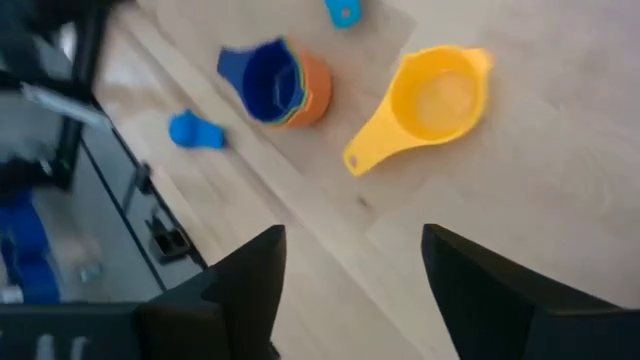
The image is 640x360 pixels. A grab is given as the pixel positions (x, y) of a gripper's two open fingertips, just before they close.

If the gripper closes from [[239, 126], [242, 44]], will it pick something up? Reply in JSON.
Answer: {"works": false, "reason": "off_balance"}

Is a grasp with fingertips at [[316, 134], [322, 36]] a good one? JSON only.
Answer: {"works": false, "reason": "slips"}

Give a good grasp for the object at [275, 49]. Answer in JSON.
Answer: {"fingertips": [[281, 130], [291, 41]]}

